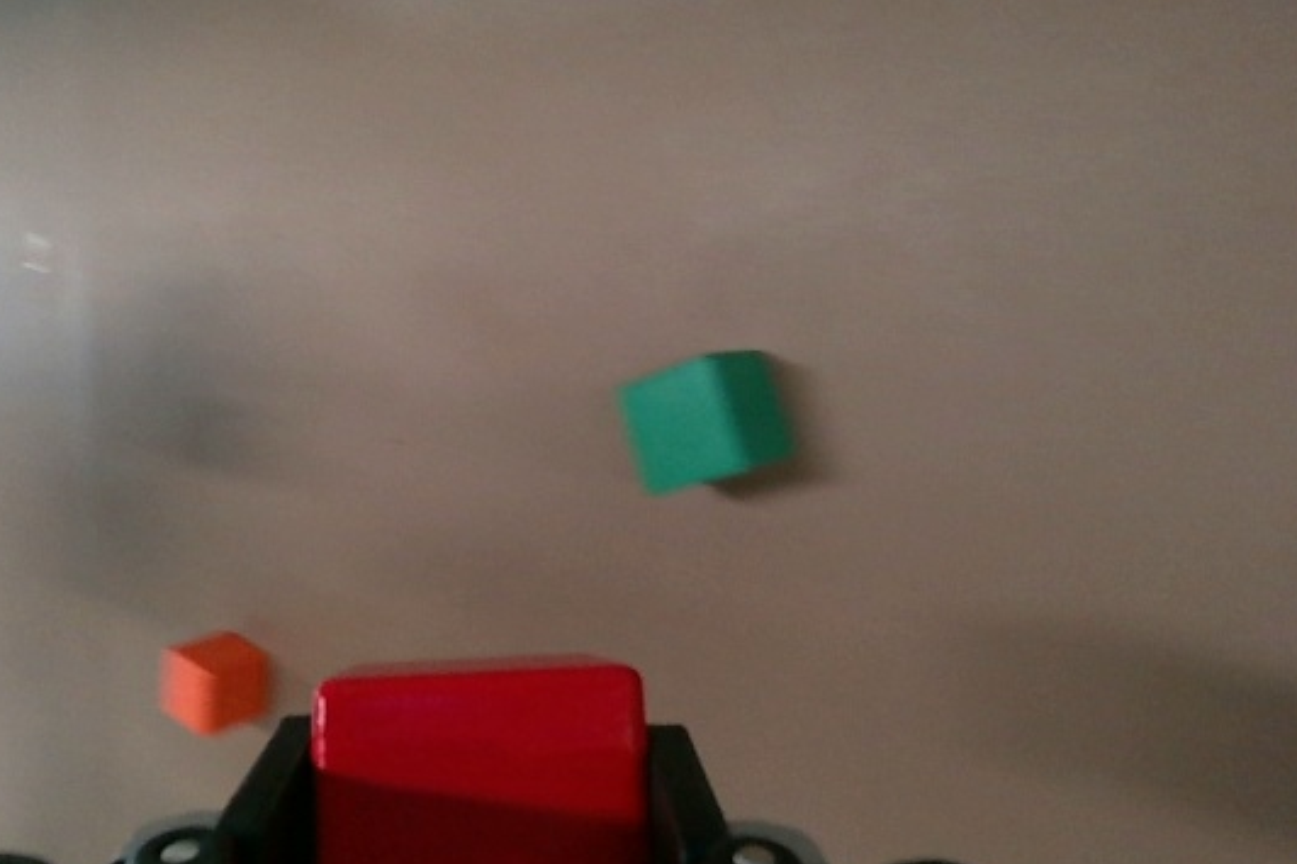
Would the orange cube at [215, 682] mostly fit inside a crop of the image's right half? No
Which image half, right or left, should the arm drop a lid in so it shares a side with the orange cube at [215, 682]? Left
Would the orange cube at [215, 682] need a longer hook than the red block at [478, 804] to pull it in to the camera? Yes
